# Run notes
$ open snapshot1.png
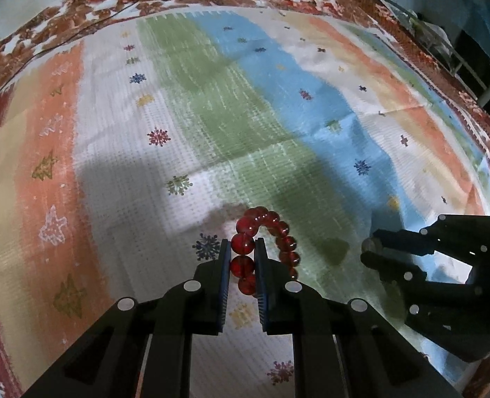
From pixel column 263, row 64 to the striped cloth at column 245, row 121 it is 12.8 cm.
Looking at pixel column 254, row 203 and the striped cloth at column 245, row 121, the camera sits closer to pixel column 254, row 203.
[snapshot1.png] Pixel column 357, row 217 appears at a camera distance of 19.6 cm.
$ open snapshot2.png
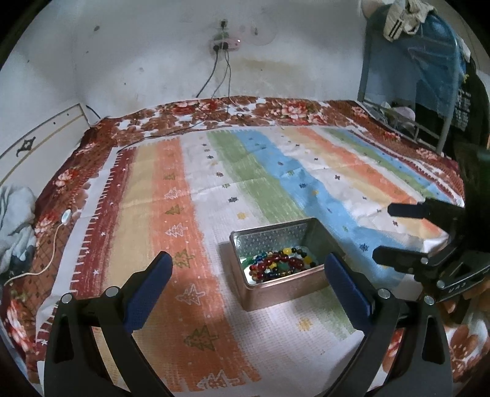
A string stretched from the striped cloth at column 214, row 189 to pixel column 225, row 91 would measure 91.5 cm.
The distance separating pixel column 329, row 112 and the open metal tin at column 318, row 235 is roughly 113.2 cm.
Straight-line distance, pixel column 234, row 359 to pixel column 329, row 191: 43.6 cm.
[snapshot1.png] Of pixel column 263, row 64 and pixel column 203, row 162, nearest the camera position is pixel column 203, row 162.
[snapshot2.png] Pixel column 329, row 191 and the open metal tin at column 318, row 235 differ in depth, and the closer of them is the open metal tin at column 318, row 235.
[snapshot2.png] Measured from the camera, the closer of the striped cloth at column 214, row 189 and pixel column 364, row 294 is pixel column 364, row 294.
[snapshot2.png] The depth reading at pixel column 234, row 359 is 16.4 cm.
